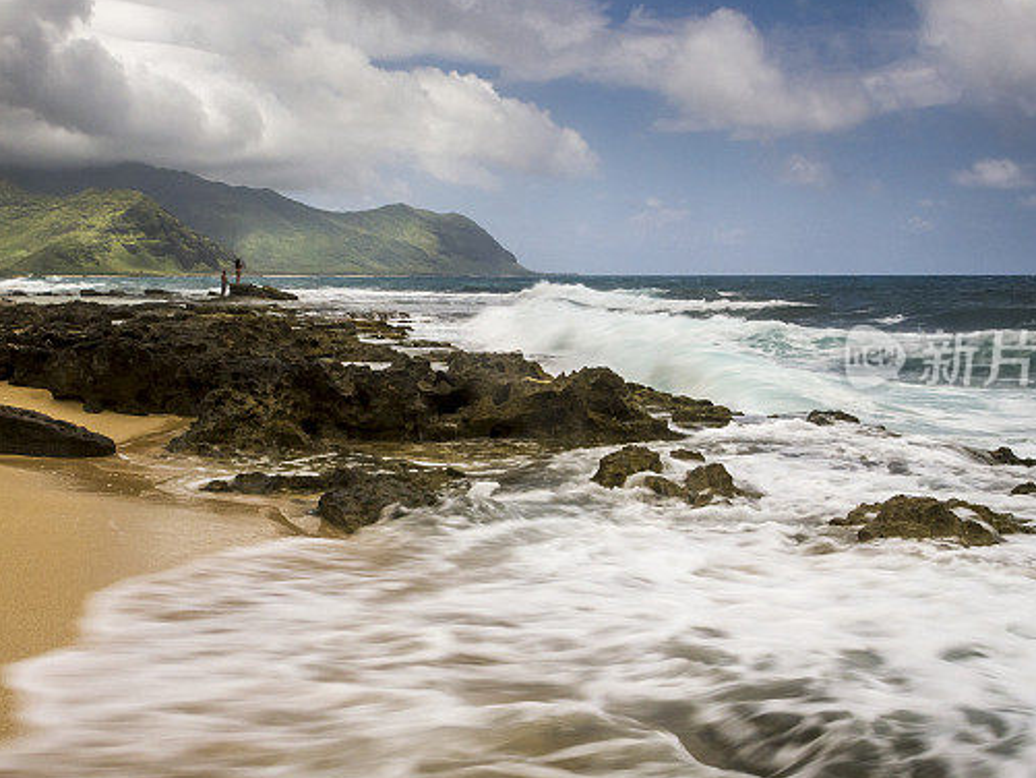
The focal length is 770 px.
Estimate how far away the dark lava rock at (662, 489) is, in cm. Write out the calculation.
Edges: (638, 483), (687, 496)
Real size: about 37.4 cm
Size in pixels = sqrt((687 - 638)^2 + (496 - 483)^2) = 51 px
Depth = focal length * real size / size in pixels = 770 * 37.4 / 51 = 564.7 cm
